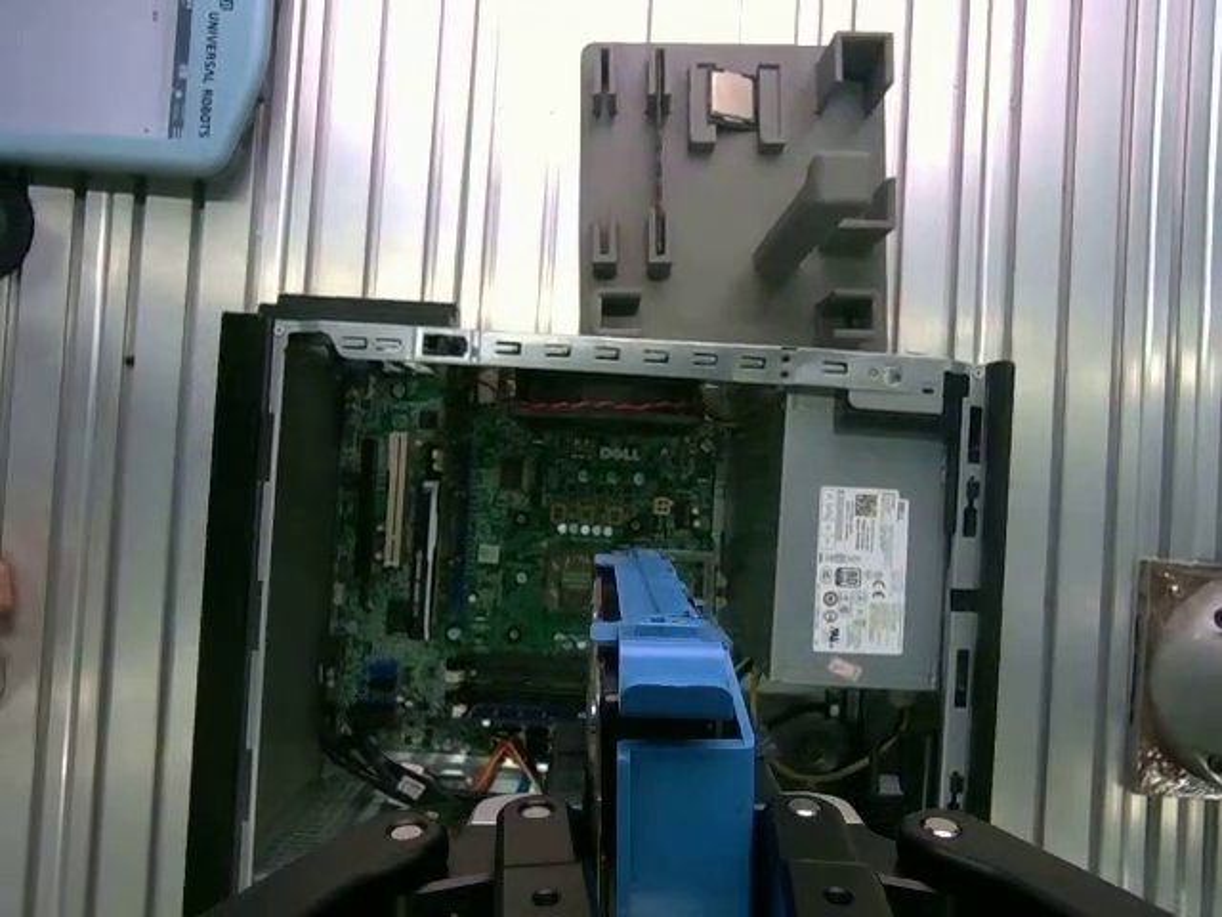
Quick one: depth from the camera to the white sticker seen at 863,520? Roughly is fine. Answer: ~36 centimetres.
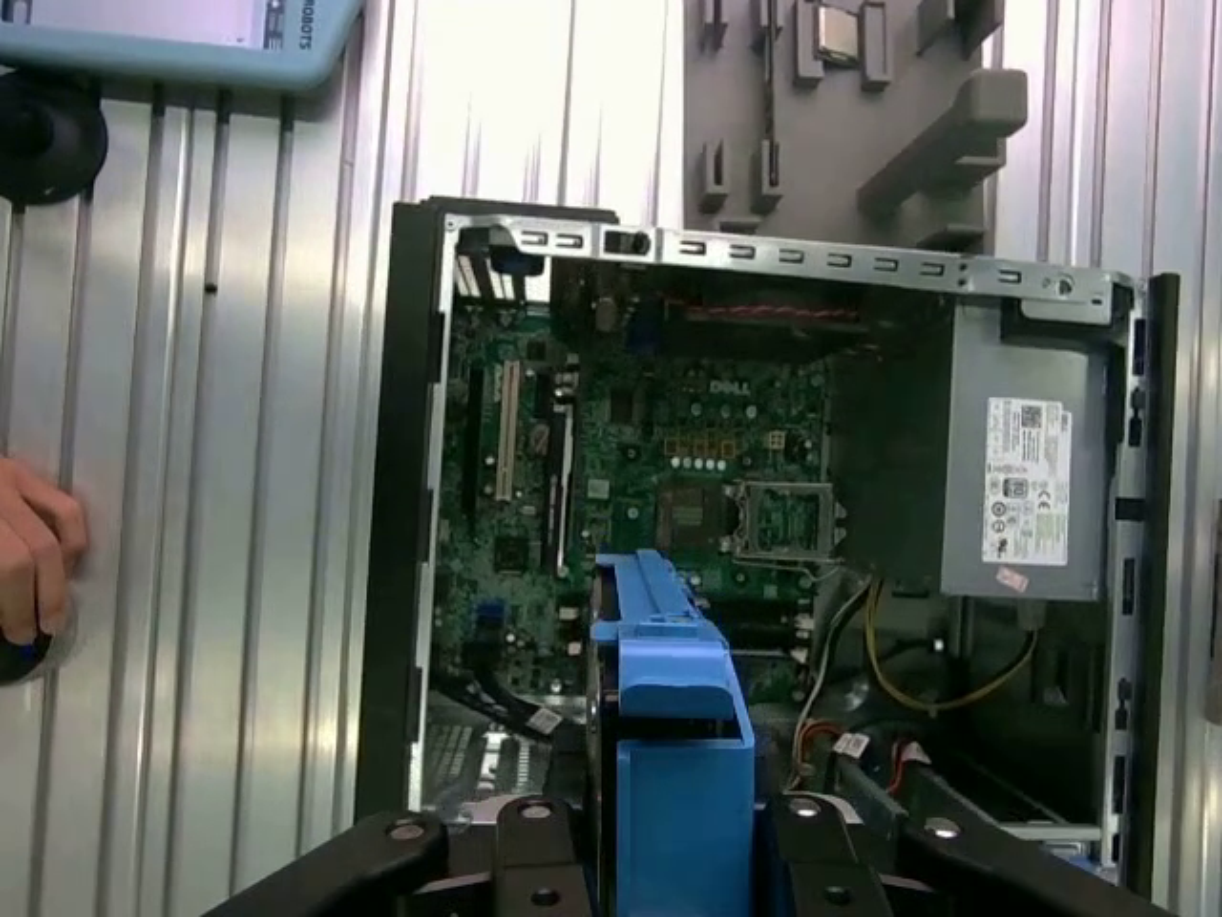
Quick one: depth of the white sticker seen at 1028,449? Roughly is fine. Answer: ~36 centimetres.
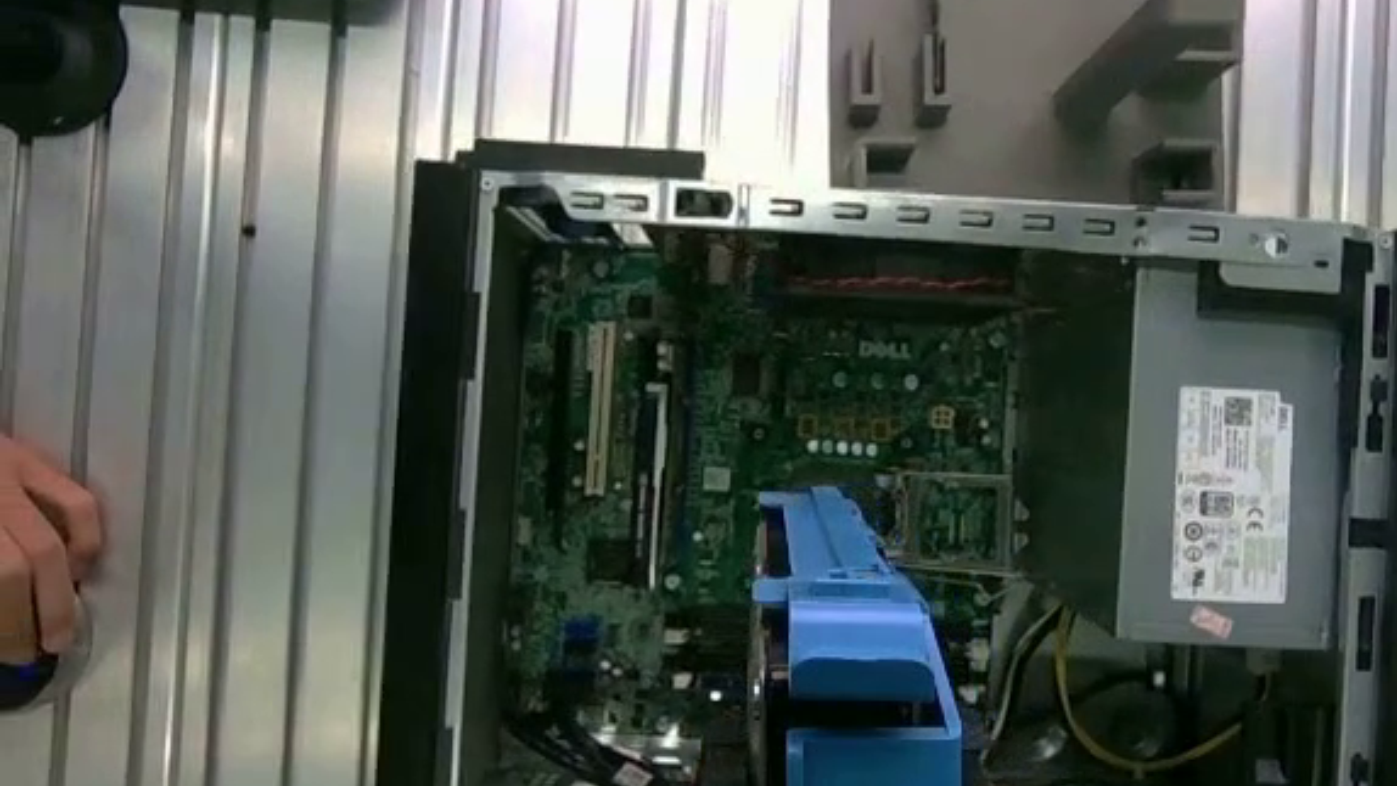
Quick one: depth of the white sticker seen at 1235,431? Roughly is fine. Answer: ~35 centimetres.
